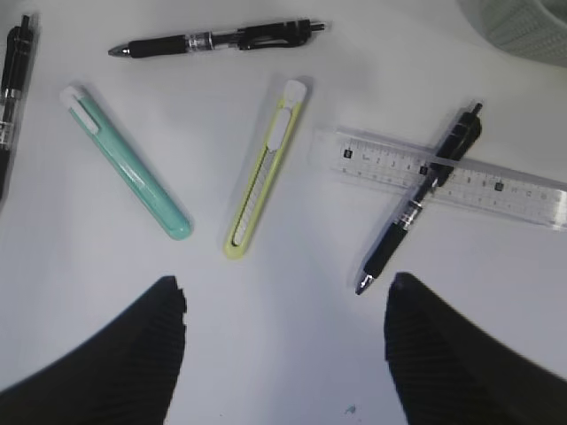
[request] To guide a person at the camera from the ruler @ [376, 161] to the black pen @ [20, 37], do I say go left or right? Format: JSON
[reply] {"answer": "left"}
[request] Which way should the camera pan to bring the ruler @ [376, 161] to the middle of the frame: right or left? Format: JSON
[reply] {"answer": "right"}
